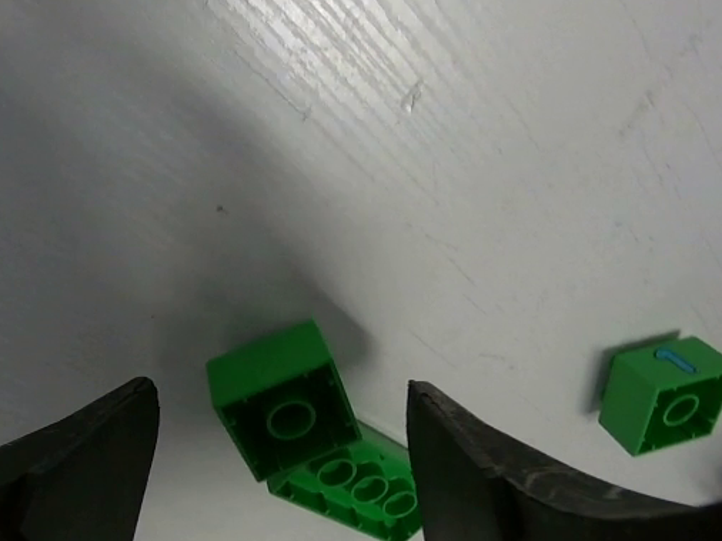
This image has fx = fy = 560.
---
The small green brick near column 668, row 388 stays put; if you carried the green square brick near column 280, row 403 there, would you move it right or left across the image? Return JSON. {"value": "right"}
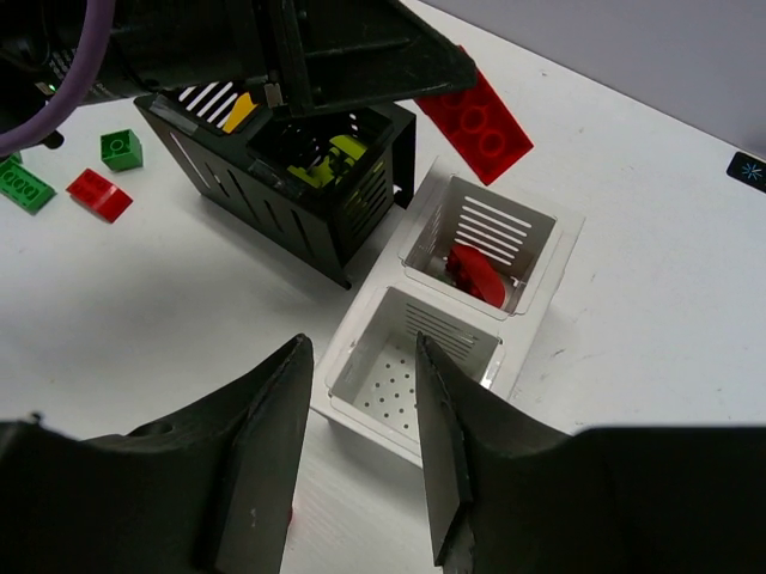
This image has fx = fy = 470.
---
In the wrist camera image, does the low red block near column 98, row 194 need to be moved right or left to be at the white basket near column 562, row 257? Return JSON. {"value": "right"}
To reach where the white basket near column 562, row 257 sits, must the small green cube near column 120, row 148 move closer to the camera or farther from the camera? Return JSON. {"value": "closer"}
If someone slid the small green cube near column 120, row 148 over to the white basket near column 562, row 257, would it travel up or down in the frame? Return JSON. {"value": "down"}
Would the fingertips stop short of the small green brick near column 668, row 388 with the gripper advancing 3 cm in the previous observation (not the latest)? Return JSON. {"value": false}
